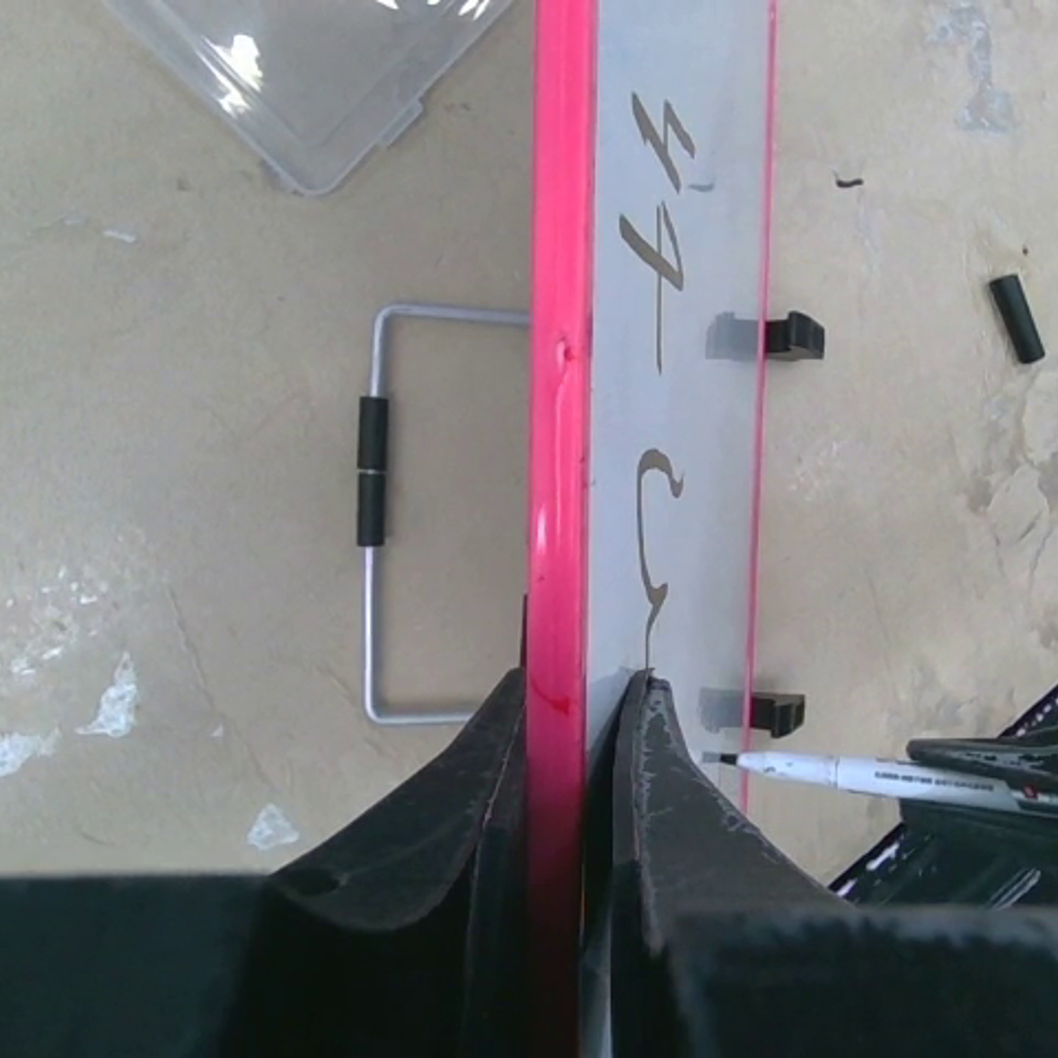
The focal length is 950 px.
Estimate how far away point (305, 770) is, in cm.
34.7
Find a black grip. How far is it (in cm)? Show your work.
Pixel: (373, 406)
Edges: (372, 397), (372, 545)
Span in pixels = 545 - 397 = 148 px
Actual span ≈ 5.3 cm
Distance from the camera = focal length · actual span / span in pixels = 950 · 5.3 / 148 = 34.0 cm
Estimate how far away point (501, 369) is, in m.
0.36
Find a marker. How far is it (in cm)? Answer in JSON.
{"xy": [900, 781], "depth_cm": 25.3}
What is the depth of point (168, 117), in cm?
31.3
